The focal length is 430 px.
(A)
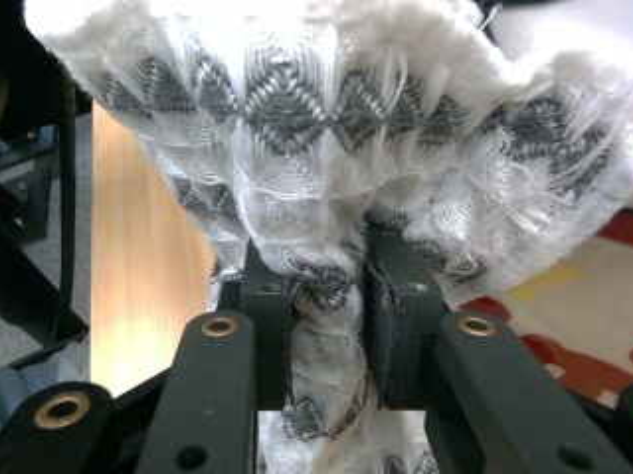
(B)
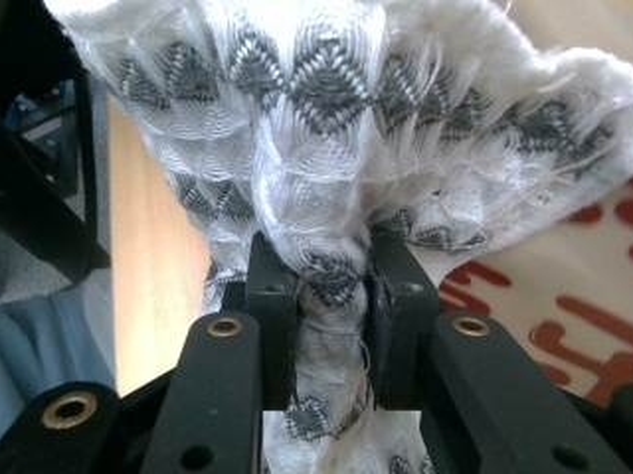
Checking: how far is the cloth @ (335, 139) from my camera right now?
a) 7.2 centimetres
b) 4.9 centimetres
a)
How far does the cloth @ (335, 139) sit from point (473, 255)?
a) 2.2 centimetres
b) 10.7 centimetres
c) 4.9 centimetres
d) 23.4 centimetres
c)
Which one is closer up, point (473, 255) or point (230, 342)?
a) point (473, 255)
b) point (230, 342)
b)
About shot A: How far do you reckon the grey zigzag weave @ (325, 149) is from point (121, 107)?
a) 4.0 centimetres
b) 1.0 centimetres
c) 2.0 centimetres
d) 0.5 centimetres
a)
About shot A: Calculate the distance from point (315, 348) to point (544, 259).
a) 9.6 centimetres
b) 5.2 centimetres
b)
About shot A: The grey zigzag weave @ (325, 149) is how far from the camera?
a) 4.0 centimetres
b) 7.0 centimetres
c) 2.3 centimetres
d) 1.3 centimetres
b)
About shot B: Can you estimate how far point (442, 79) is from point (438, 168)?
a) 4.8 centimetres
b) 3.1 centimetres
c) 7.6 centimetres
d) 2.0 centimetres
d)
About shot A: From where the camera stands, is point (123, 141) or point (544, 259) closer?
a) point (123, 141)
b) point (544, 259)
b)
